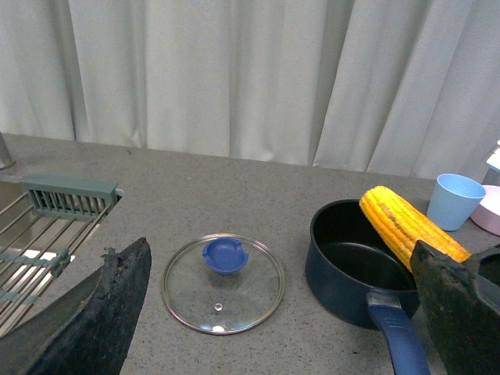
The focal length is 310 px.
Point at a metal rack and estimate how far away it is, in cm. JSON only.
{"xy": [39, 235], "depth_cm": 60.1}
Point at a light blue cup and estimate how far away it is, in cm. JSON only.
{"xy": [455, 201], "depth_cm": 52.0}
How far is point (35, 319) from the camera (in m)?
0.064
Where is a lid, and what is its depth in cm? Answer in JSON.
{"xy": [224, 283], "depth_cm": 43.1}
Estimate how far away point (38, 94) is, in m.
0.712
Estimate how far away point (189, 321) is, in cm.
37.9
